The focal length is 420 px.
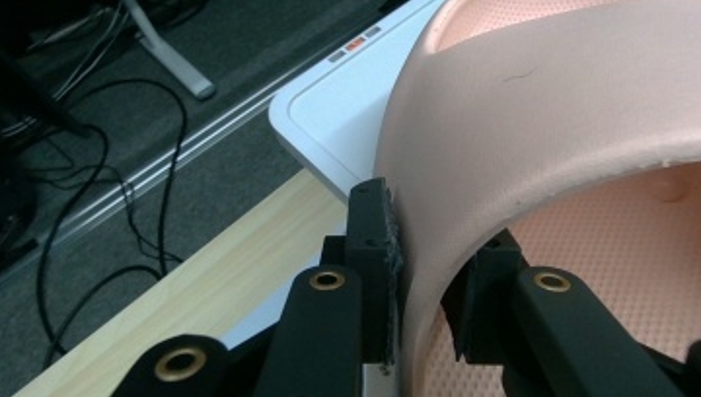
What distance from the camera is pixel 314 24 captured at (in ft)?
5.255

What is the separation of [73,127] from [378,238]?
1.492 metres

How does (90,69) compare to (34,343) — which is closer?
(34,343)

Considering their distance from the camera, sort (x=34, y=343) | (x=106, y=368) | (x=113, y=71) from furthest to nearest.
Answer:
(x=113, y=71) > (x=34, y=343) > (x=106, y=368)

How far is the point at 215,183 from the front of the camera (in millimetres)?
1288

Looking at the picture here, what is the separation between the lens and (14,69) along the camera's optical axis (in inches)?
41.13

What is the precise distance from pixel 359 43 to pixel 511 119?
16.7cm

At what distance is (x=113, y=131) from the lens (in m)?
1.453

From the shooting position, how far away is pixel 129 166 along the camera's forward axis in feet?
4.483

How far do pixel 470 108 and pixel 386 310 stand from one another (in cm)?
4.7

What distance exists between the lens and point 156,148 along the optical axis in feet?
4.546

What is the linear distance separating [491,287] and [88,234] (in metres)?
1.424

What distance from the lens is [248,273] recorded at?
1.265ft

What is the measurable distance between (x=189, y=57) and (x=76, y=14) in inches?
25.05

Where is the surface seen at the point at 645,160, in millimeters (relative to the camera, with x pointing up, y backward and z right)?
(6, -64, 47)

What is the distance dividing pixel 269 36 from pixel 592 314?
169.5 cm

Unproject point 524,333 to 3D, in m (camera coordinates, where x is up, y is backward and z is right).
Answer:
(-0.021, -0.066, 0.028)

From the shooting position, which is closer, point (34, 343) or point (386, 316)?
point (386, 316)

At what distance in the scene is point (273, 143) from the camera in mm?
1336

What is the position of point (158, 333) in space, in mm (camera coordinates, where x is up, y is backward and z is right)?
(-114, -370, -162)

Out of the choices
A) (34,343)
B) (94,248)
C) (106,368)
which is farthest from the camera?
(94,248)

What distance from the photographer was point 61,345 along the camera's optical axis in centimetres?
111.4

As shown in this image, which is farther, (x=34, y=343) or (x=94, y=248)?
(x=94, y=248)
